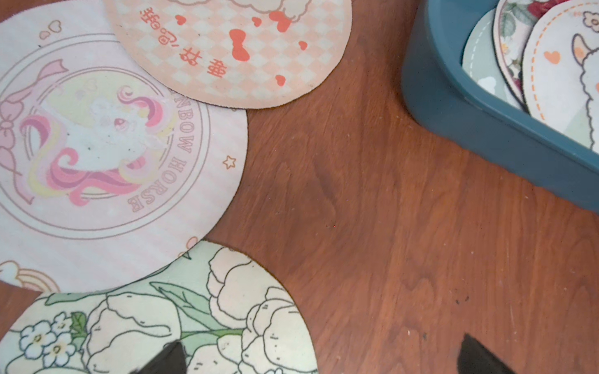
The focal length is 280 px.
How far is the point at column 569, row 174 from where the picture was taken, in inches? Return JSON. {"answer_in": 6.7}
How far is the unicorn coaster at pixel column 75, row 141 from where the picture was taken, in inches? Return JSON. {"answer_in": 7.2}
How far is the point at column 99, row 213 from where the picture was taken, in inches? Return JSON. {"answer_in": 6.9}
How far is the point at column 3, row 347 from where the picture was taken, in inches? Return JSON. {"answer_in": 6.2}
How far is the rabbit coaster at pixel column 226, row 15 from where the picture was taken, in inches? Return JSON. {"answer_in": 8.2}
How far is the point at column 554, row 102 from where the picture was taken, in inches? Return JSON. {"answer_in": 8.1}
